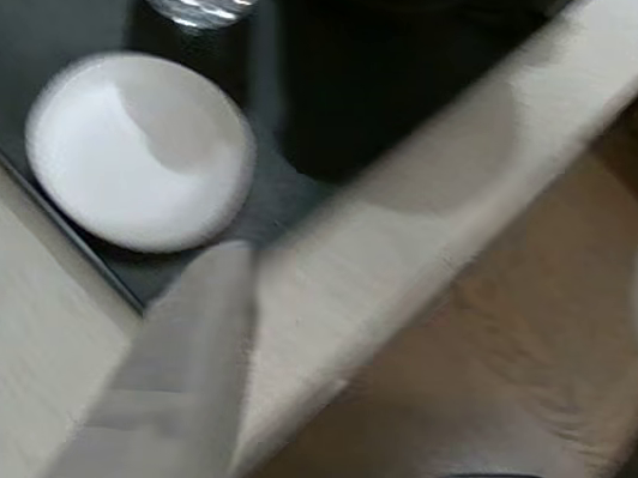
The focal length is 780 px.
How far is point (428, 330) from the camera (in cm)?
133.8
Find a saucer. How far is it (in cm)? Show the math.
Location: (140, 150)
Edges: (38, 97), (241, 205)
Size in the image = √((241 − 38)² + (205 − 97)²) = 230 px
Physical size ≈ 11.5 cm
Depth = focal length × physical size / size in the image = 780 × 11.5 / 230 = 39.0 cm
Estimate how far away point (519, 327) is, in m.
1.391
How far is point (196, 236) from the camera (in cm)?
39.6
